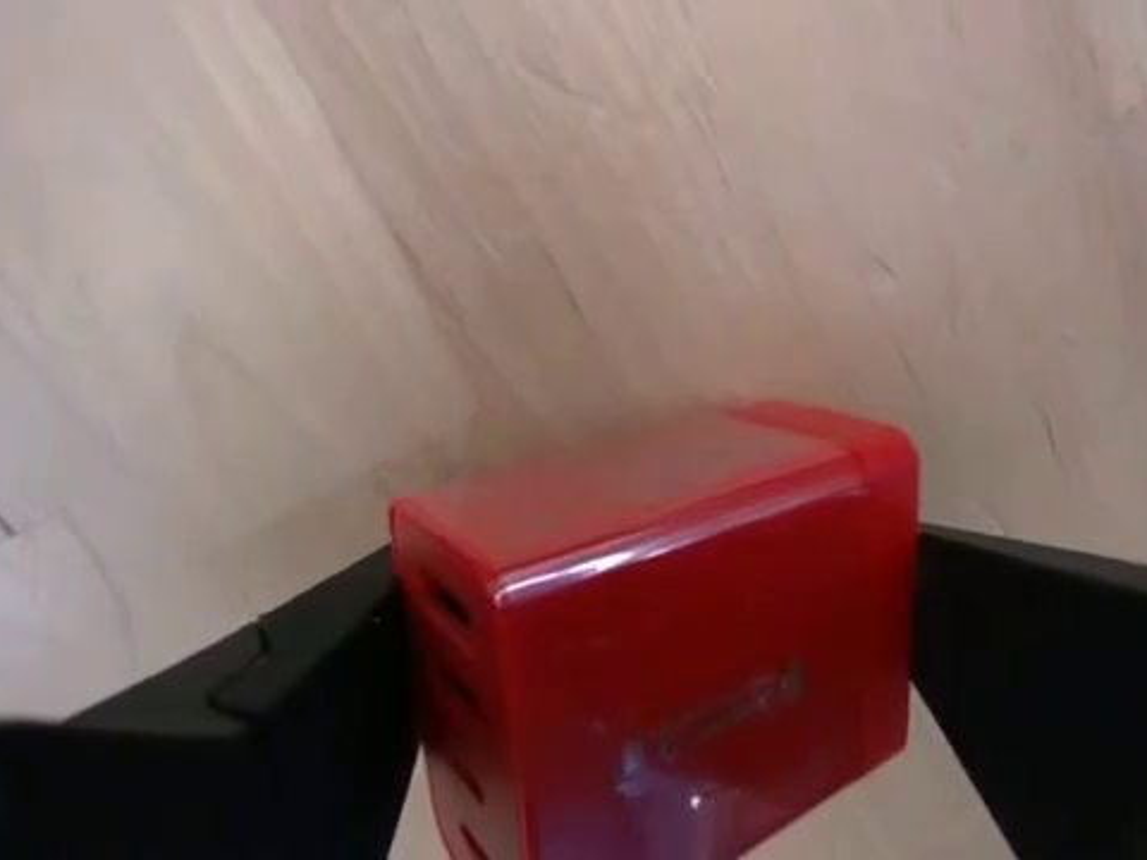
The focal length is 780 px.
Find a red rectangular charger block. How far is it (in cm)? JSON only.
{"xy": [658, 581], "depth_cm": 7.4}
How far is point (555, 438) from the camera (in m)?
0.110
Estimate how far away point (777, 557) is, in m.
0.080
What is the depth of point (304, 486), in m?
0.109
